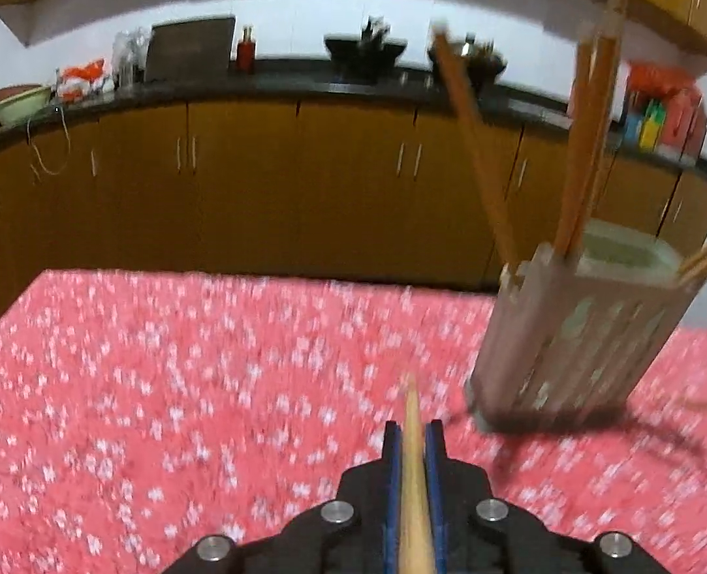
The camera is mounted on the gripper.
[request] How far into the scene is point column 676, row 47, counting from the camera? Give it in meters. Round it. Digits only.
[reply] 1.4
[request] At what distance from the camera does point column 489, row 242 appear? Give it in meters. Round it. Digits only.
[reply] 1.5
[request] Point column 392, row 126 and point column 366, row 540: which one is nearer to the camera?
[reply] point column 366, row 540
[request] Roughly how much farther back than point column 586, row 372 is point column 435, row 286? Give it in meters. Round it. Digits only.
[reply] 1.3
[request] What's the distance to point column 638, row 99 from the camera position? Give it in meters. Round it. Digits only.
[reply] 1.5
[request] How long would a straight line from point column 489, row 242 to point column 392, row 126 be? Give it in meters. Round it. Digits only.
[reply] 0.6
[request] Point column 676, row 47 and point column 435, row 286: distance? Give it in meters. Round it. Digits only.
[reply] 2.0
